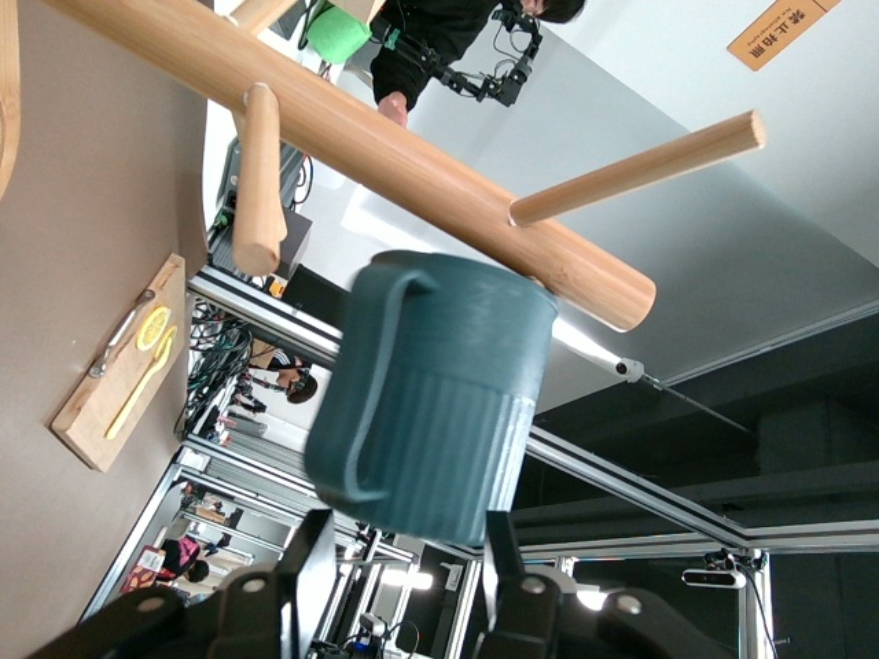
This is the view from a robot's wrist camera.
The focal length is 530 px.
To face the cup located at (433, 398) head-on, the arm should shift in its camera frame up.
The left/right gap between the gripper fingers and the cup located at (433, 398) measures 0.7 cm right.
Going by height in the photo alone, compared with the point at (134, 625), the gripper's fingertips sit higher.
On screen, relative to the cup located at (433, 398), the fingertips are lower.
